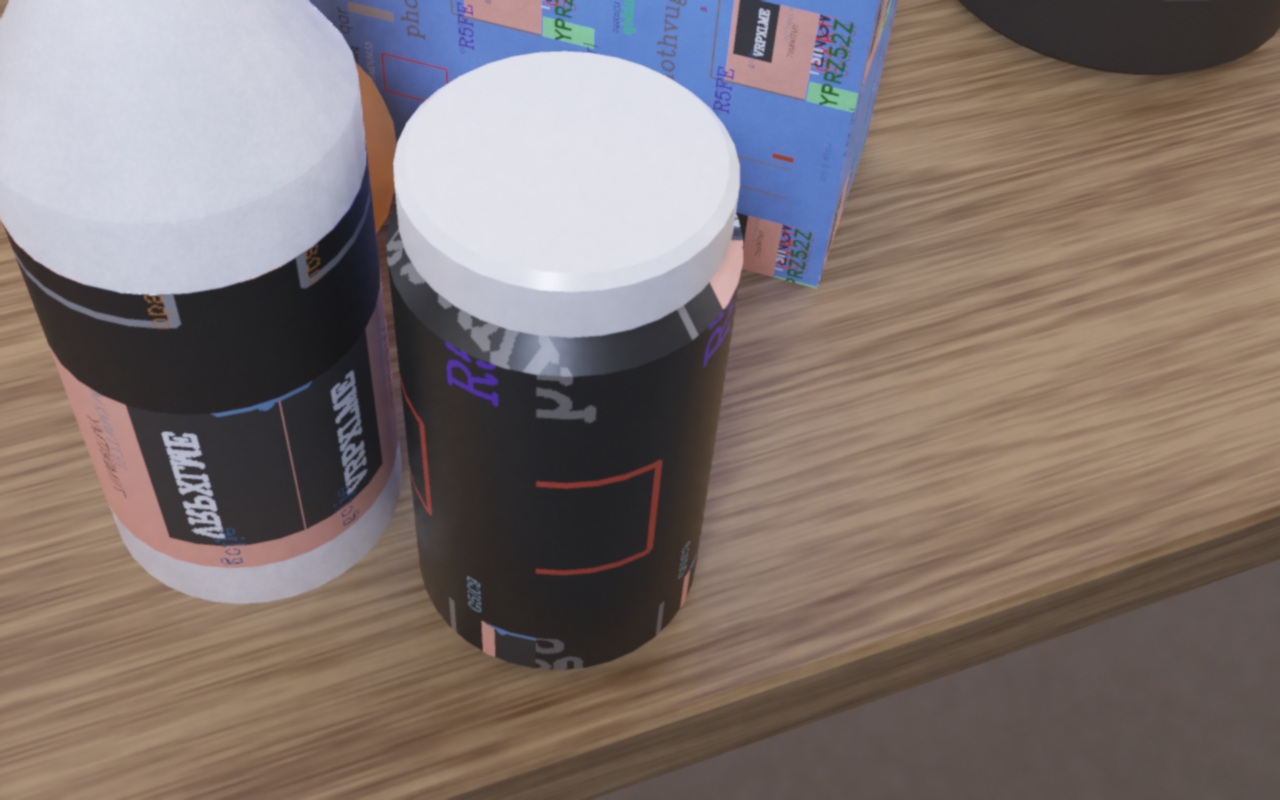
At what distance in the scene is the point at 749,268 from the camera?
16.43 inches

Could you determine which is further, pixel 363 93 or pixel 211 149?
pixel 363 93

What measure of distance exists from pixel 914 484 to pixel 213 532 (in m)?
0.17

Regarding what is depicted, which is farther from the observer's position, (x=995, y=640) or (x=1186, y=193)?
(x=1186, y=193)

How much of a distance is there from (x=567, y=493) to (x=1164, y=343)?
203 millimetres

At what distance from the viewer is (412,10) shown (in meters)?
0.39

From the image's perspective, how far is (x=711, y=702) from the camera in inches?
13.31

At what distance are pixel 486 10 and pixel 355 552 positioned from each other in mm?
136

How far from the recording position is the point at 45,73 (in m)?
0.25

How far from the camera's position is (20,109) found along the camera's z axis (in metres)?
0.25

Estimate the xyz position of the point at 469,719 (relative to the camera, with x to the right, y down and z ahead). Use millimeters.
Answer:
(-37, 69, 331)

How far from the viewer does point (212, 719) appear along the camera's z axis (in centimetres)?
32.8

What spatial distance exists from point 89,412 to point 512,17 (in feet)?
0.47

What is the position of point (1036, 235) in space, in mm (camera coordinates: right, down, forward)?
(112, -46, 434)

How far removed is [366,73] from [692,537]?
0.16 m

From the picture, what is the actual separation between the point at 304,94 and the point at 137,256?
3.9cm

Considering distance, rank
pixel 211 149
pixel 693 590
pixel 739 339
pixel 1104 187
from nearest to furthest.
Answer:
pixel 211 149
pixel 693 590
pixel 739 339
pixel 1104 187

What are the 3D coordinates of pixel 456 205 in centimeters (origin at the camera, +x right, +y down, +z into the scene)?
(-3.0, -3.2, 25.0)

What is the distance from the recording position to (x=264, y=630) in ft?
1.12

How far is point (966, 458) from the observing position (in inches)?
15.08

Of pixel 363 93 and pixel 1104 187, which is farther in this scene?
pixel 1104 187

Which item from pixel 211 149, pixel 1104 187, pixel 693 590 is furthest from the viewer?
pixel 1104 187

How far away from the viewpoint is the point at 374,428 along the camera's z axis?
33.1 centimetres
